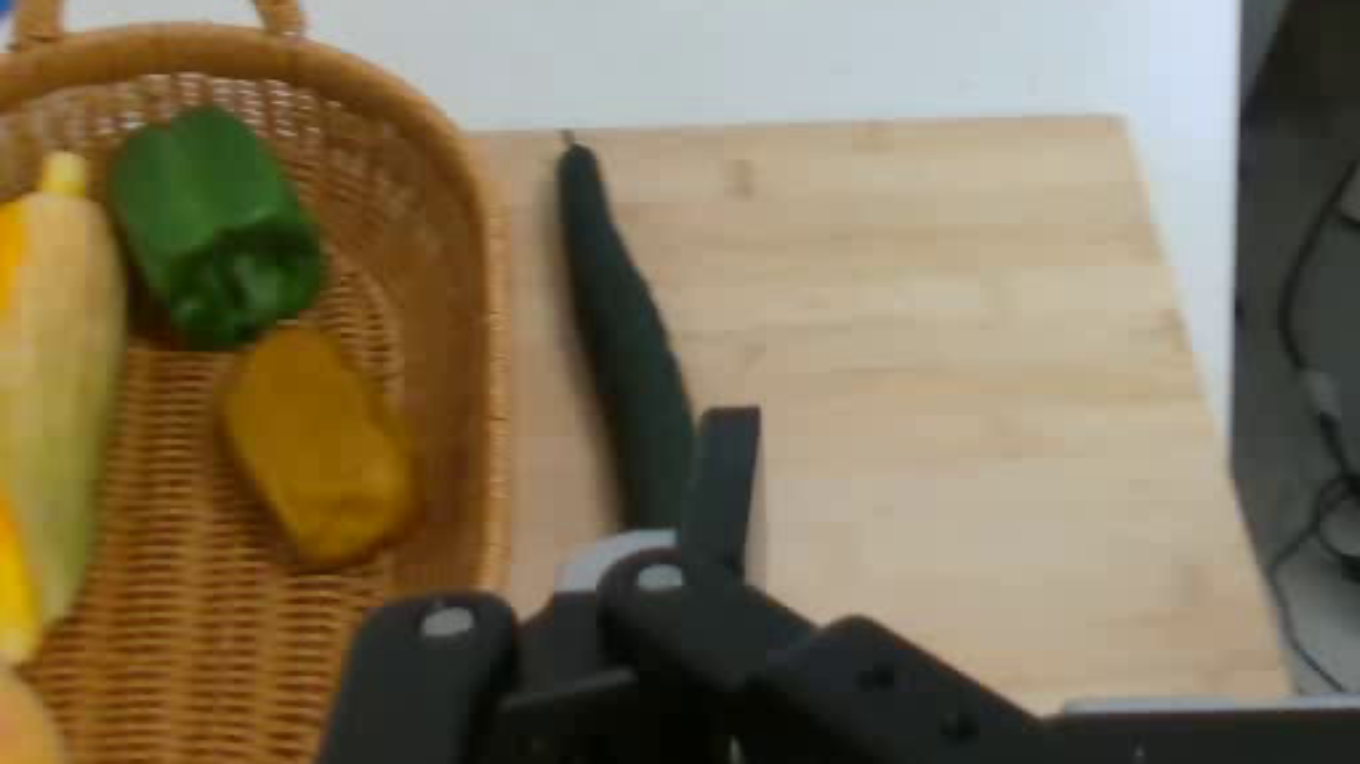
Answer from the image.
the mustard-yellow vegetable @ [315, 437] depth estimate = 56.5 centimeters
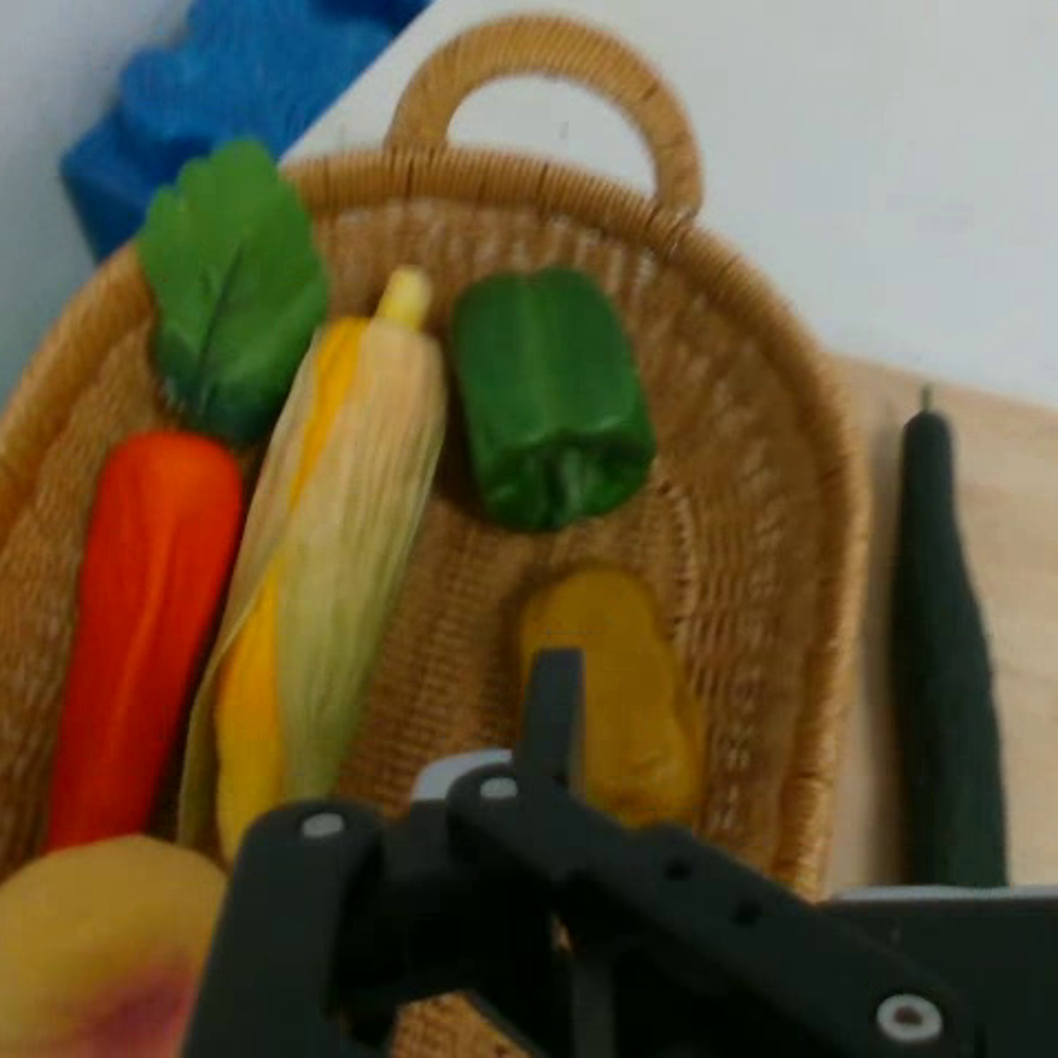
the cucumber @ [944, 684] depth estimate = 45.1 centimeters
